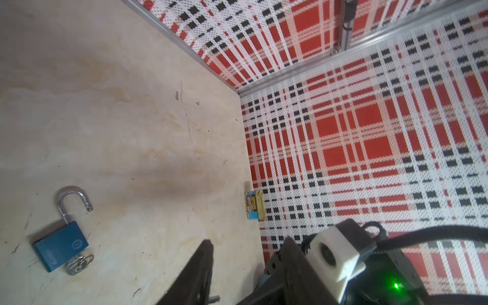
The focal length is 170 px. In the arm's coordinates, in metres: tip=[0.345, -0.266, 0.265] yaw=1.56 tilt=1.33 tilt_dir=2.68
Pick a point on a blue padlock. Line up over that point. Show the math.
Blue padlock: at (58, 247)
Spot straight below the gripper: (51, 266)
Error right in the picture ≈ -0.003 m
Error up in the picture ≈ 0.017 m
Picture right, in the arm's axes = (cos(yaw), sin(yaw)) = (cos(1.56), sin(1.56)) = (0.011, 1.000)
Picture up, in the arm's axes = (-sin(yaw), cos(yaw)) = (-1.000, 0.011)
Move = error right × picture right + error up × picture up = -0.003 × (0.011, 1.000) + 0.017 × (-1.000, 0.011) = (-0.017, -0.003) m
New position = tip + move = (0.345, -0.266) + (-0.017, -0.003) = (0.328, -0.269) m
Length of the move = √((-0.017)² + (-0.003)²) = 0.017 m
Lined up to begin with (within 0.02 m)? 0.017 < 0.02, so yes
